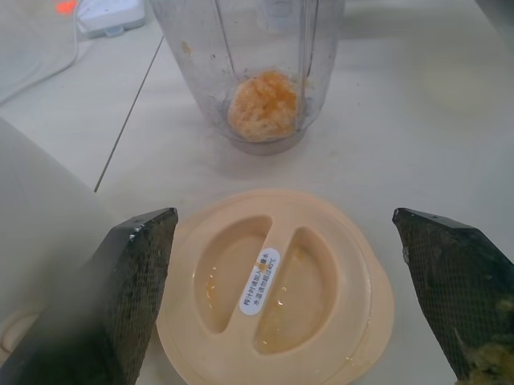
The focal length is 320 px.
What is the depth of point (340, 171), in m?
0.238
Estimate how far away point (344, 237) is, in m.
0.184
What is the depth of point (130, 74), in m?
0.361
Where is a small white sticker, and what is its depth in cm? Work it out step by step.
Position in the image: (252, 300)
Opposite edges: (246, 314), (273, 249)
Apparent size = √((273 - 246)² + (314 - 249)²) = 70 px
Physical size ≈ 3.8 cm
Depth = focal length × physical size / apparent size = 320 × 3.8 / 70 = 17.4 cm
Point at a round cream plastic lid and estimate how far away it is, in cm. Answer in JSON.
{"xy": [277, 297], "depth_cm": 17.2}
